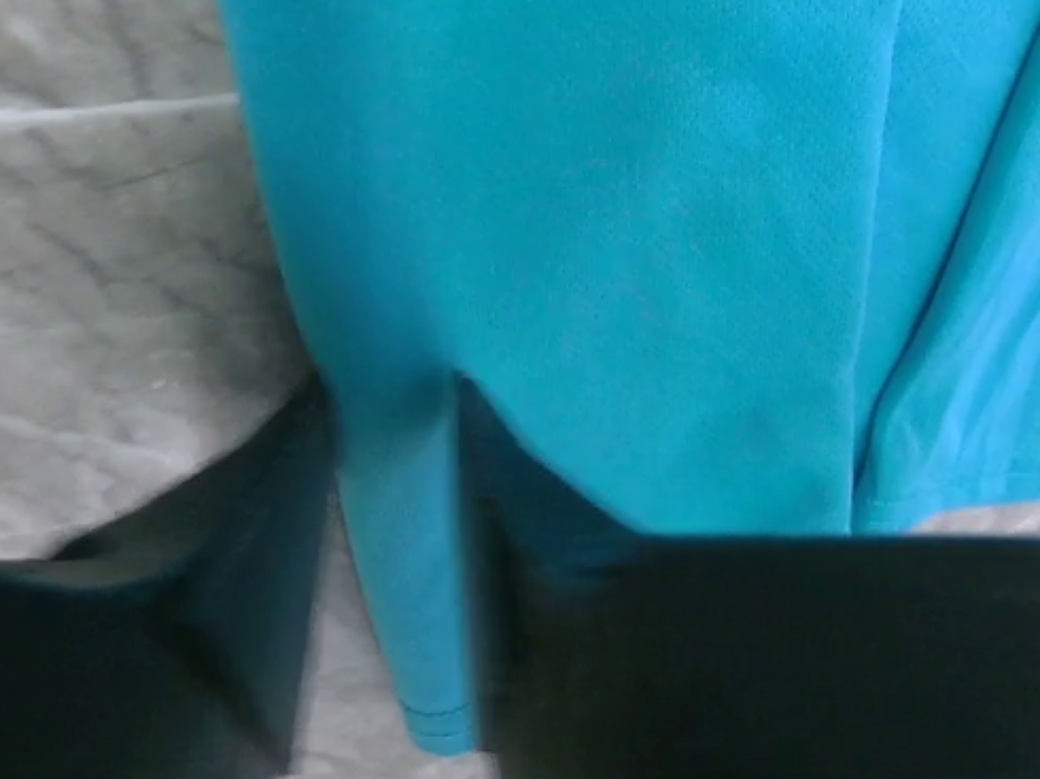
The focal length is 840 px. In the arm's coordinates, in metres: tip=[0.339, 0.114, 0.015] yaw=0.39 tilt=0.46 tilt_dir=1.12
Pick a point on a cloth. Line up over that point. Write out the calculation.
Cloth: pixel (665, 98)
Going straight down, the gripper lands at: (389, 394)
Offset right in the picture ≈ 0.047 m
Offset up in the picture ≈ 0.050 m
Picture right, in the arm's axes = (cos(yaw), sin(yaw)) = (cos(0.39), sin(0.39)) = (0.925, 0.380)
Picture up, in the arm's axes = (-sin(yaw), cos(yaw)) = (-0.380, 0.925)
Move = offset right × picture right + offset up × picture up = 0.047 × (0.925, 0.380) + 0.050 × (-0.380, 0.925) = (0.024, 0.064) m
Target = tip + move = (0.339, 0.114) + (0.024, 0.064) = (0.363, 0.178) m
Length of the move = √(0.024² + 0.064²) = 0.068 m
Already lined up (within 0.02 m)? 0.068 ≥ 0.02, so no
